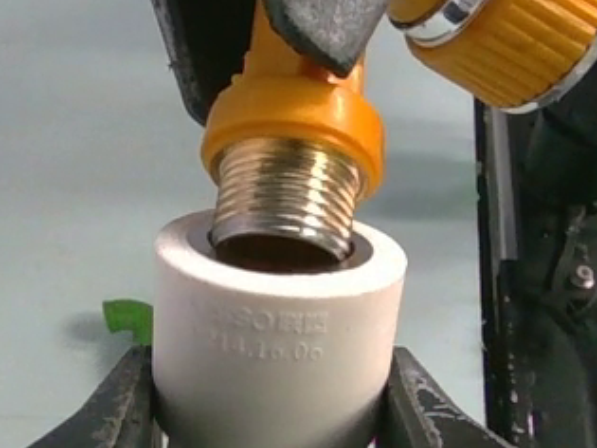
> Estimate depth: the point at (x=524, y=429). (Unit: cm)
44.4 cm.
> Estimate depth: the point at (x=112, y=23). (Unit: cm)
69.3 cm.
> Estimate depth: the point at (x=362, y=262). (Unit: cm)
12.0 cm.
